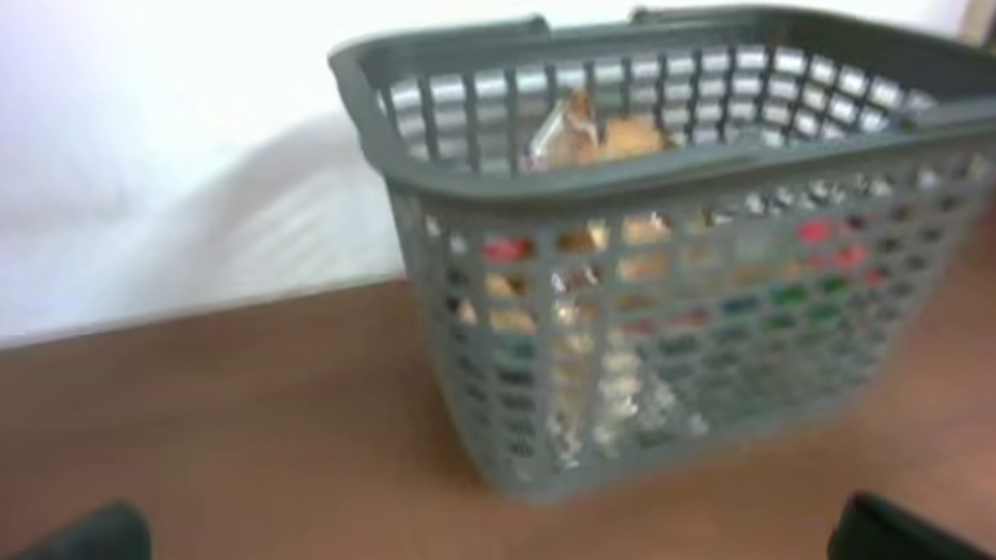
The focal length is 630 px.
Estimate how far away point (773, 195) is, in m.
0.321
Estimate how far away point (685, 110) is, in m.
0.587
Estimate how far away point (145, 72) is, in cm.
53.1
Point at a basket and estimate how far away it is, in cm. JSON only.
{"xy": [800, 281], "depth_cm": 38.2}
